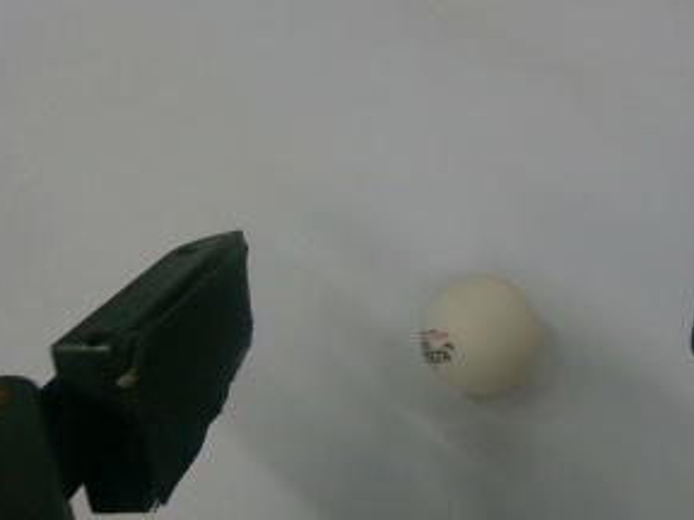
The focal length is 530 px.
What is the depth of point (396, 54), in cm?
29.1
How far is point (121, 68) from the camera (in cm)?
27.9
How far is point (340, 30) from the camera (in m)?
0.302
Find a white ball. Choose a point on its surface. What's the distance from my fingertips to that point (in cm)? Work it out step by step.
Where the fingertips would meet: at (459, 261), depth ≈ 11.2 cm
White ball: at (480, 335), depth ≈ 16.0 cm
Ahead = object depth − fingertip depth = 16.0 − 11.2 = 4.8 cm
Right of the fingertips ≈ 1.0 cm
Down from the fingertips ≈ 2.6 cm
Straight-line distance = √(ahead² + right² + down²) = √(4.8² + 1.0² + 2.6²) = 5.5 cm
